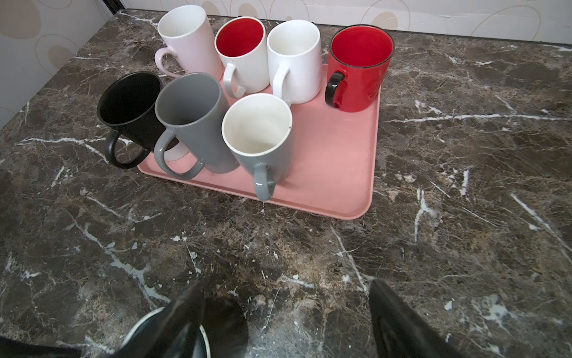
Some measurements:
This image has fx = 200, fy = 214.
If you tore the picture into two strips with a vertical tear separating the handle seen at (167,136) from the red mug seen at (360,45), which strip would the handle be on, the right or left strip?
left

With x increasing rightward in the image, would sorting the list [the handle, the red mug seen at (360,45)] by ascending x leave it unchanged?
yes

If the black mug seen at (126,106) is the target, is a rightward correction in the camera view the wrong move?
yes

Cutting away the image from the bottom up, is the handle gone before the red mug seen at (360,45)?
yes

